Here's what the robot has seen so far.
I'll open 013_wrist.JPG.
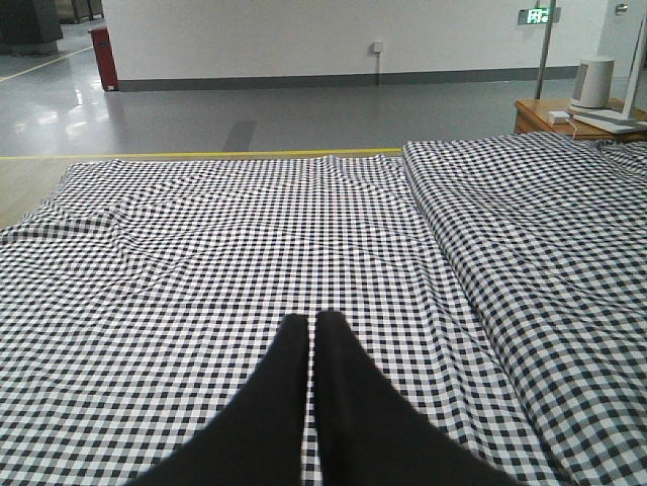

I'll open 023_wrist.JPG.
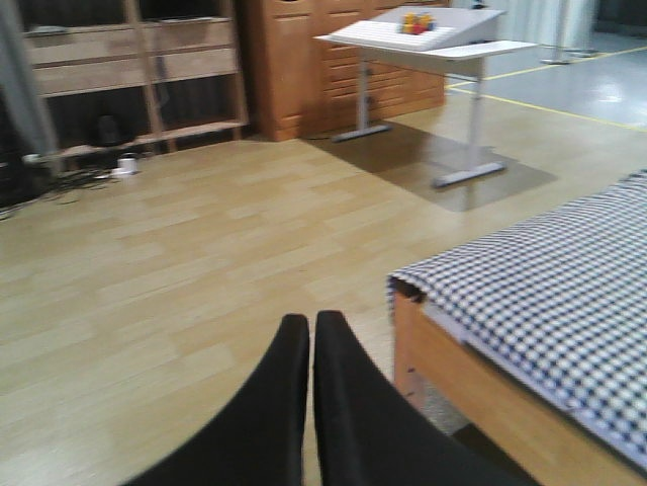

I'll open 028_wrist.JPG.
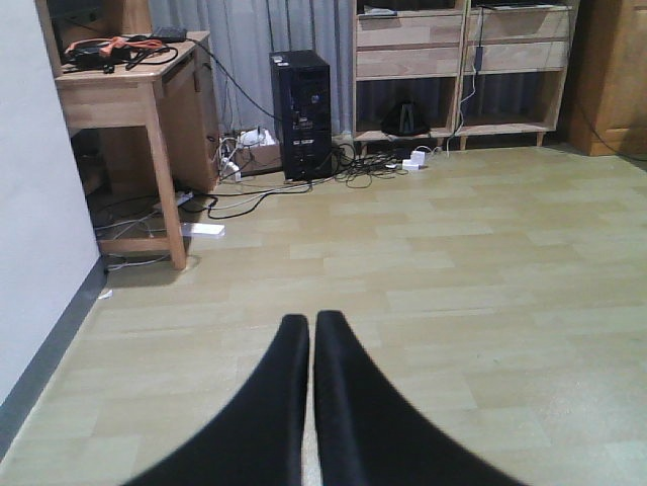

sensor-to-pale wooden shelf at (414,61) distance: 106 inches
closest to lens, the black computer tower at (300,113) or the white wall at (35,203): the white wall
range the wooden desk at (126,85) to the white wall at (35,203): 19 inches
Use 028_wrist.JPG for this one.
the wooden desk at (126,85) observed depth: 63 inches
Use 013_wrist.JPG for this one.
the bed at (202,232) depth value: 44 inches
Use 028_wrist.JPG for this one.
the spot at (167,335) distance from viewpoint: 61 inches
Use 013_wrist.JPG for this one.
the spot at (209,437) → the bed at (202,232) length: 42 inches
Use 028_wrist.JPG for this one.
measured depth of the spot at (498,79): 123 inches
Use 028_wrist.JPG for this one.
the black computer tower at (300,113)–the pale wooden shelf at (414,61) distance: 28 inches
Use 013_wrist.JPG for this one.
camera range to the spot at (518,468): 23 inches
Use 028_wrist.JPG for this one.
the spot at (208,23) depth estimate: 116 inches
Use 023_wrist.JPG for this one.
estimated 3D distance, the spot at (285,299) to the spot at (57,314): 29 inches
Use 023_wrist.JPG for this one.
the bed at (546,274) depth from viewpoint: 37 inches
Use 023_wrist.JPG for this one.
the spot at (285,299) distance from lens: 70 inches
